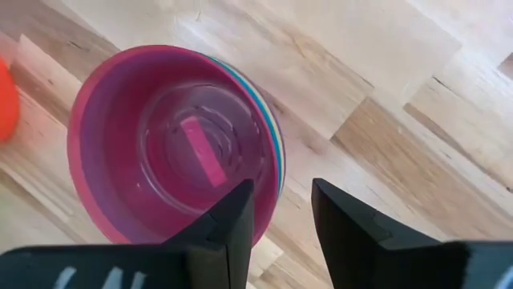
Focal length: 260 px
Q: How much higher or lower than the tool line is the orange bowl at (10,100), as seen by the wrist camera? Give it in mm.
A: Move 13 mm up.
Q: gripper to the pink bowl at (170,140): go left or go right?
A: My answer: left.
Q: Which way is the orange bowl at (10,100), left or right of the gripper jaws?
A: My answer: left.
